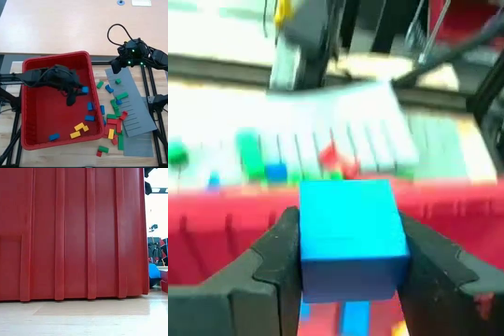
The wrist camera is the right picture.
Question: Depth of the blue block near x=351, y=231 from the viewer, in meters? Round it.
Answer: Around 0.09 meters

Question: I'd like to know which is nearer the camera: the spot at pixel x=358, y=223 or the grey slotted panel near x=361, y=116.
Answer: The spot at pixel x=358, y=223

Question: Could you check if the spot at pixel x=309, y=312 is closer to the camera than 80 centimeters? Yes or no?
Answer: Yes

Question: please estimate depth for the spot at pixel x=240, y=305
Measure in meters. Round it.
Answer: Around 0.04 meters

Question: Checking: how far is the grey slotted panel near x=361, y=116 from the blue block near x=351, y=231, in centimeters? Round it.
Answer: Around 49 centimeters

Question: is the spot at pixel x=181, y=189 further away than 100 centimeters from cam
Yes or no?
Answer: No

